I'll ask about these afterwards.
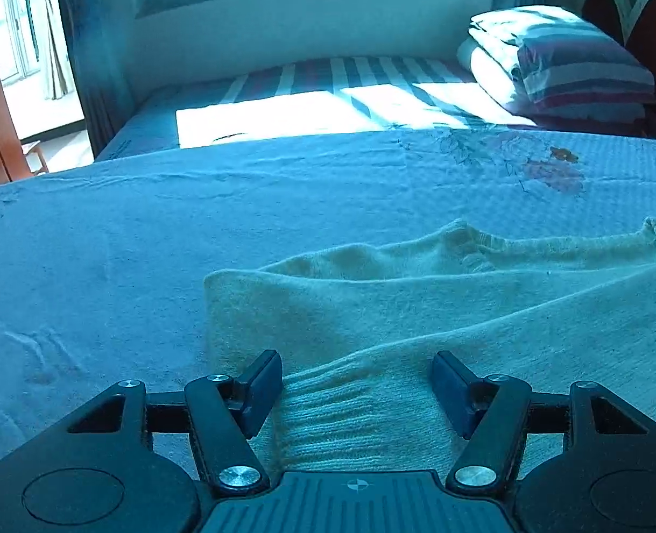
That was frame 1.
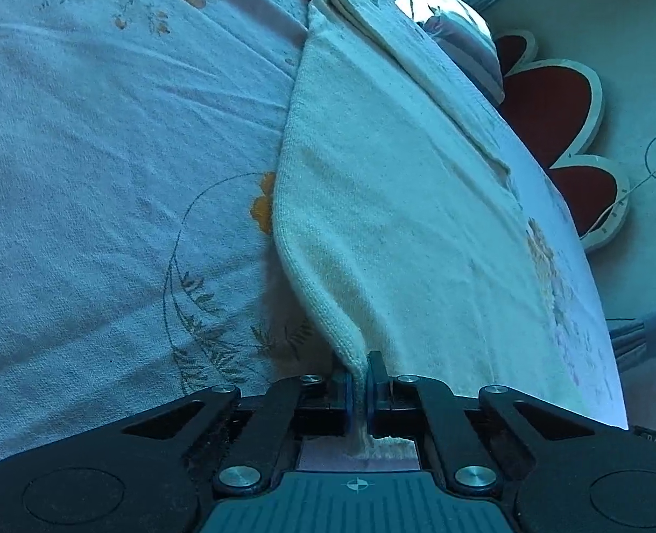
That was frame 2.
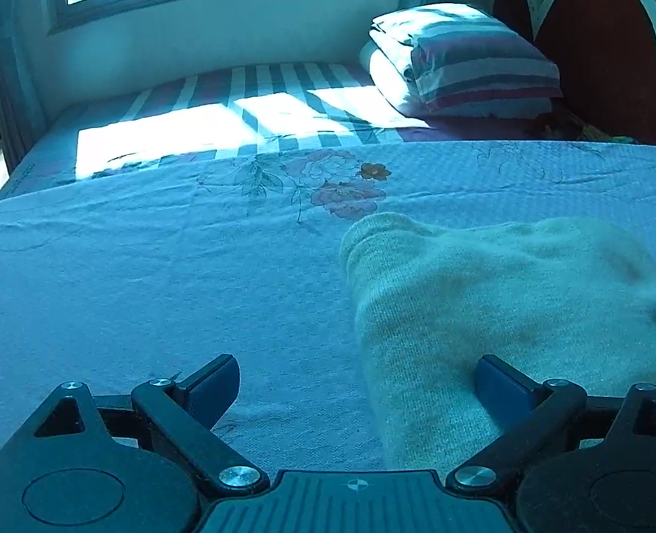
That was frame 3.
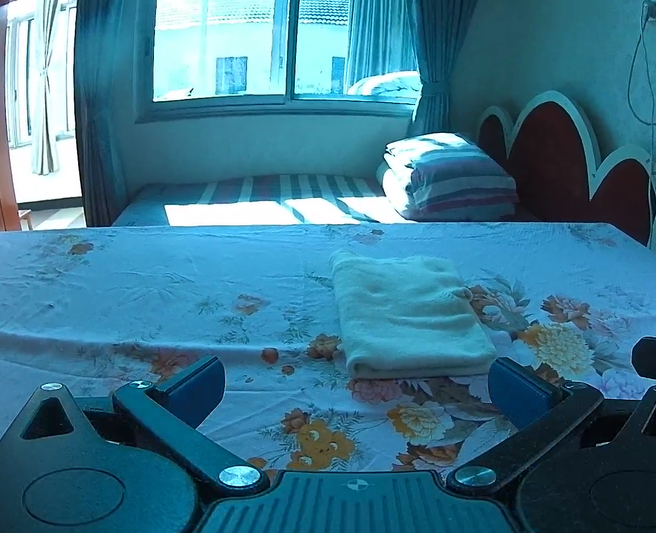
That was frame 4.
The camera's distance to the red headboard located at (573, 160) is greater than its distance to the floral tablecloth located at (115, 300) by 0.869 meters.
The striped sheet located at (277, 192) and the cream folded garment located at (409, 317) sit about 1.671 meters from each other.
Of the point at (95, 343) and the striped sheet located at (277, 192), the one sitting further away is the striped sheet located at (277, 192).
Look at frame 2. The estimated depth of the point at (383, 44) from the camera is 0.403 meters.
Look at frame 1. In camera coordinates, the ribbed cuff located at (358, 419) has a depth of 0.141 meters.
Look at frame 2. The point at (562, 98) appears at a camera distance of 1.498 meters.
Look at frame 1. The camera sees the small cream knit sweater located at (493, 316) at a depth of 0.184 meters.
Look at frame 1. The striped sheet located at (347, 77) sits 1.436 meters from the camera.
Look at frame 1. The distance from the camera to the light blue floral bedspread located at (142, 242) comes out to 0.261 meters.
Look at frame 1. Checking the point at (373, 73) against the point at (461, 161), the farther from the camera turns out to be the point at (373, 73).
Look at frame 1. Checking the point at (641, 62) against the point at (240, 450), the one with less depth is the point at (240, 450).
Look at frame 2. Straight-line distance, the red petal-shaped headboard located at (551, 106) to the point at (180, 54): 1.841 meters.
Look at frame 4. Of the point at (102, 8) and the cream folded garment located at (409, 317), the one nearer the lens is the cream folded garment located at (409, 317).
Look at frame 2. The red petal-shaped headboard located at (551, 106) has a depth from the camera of 1.530 meters.
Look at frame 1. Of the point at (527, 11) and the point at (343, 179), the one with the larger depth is the point at (527, 11).
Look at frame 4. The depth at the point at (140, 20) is 1.846 meters.
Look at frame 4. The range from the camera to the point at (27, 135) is 3.347 meters.
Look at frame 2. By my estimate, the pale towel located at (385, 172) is 0.277 meters from the camera.
